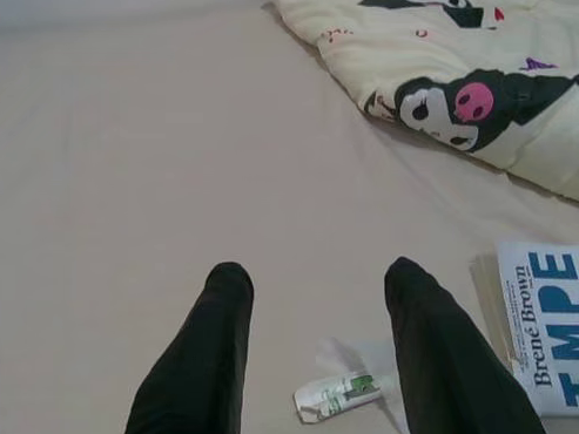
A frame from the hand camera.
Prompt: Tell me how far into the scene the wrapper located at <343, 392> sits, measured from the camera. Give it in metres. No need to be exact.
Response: 0.38 m

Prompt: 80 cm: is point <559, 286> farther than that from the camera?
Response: no

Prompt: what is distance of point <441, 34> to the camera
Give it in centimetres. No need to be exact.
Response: 65 cm

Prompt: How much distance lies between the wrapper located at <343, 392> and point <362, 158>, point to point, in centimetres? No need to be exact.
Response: 28 cm

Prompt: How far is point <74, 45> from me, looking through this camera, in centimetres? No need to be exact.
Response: 77 cm

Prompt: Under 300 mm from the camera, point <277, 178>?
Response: no

